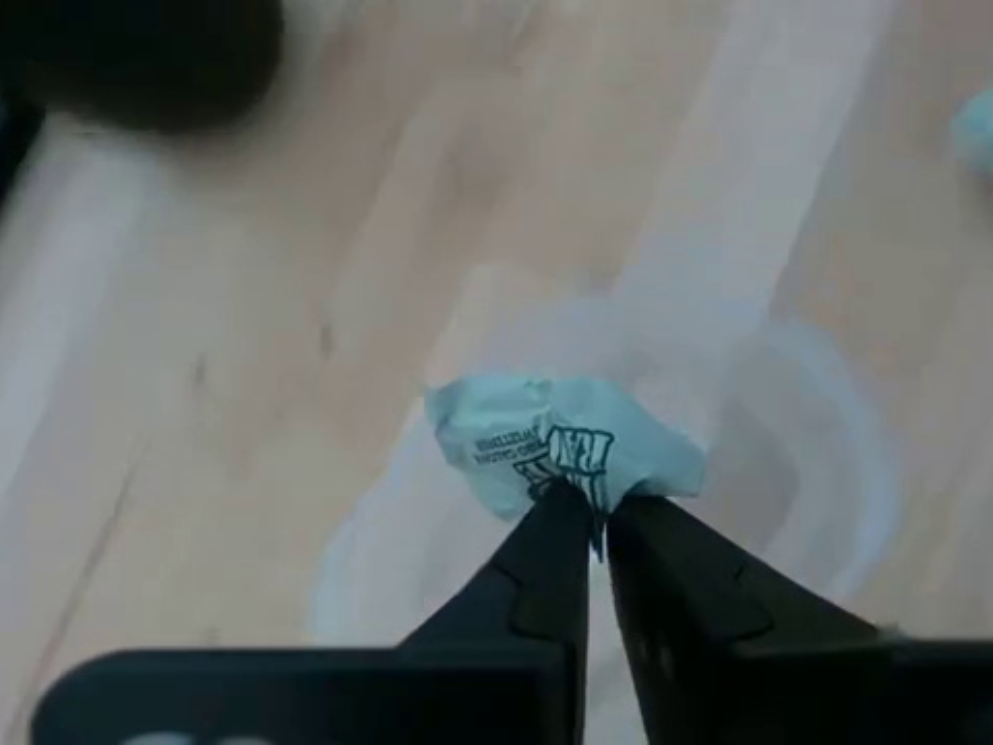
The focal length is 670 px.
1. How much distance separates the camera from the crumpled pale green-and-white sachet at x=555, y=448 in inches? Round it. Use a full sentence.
The crumpled pale green-and-white sachet at x=555, y=448 appears at a camera distance of 4 inches.
